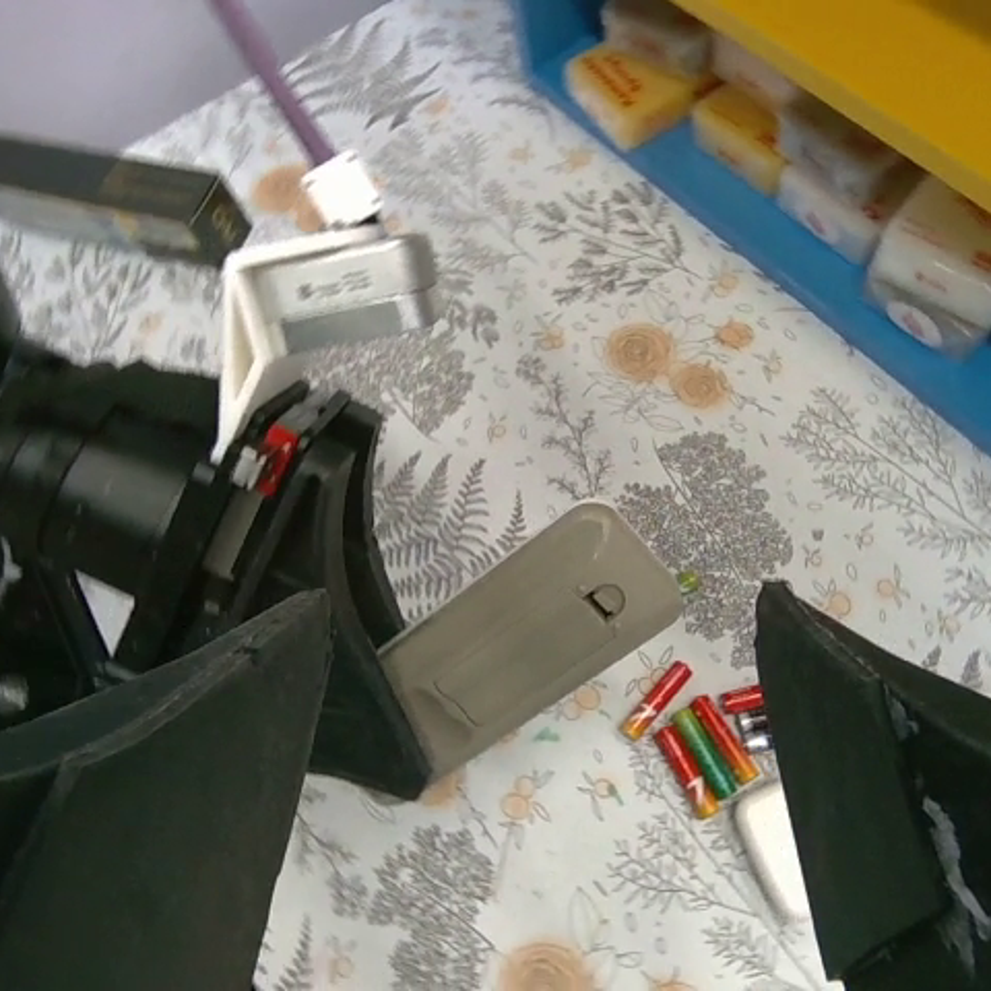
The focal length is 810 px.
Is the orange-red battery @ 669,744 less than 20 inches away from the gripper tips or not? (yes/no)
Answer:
yes
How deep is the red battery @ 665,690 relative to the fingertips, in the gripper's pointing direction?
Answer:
9.8 centimetres
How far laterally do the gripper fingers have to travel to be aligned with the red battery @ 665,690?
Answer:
right by 5.6 centimetres
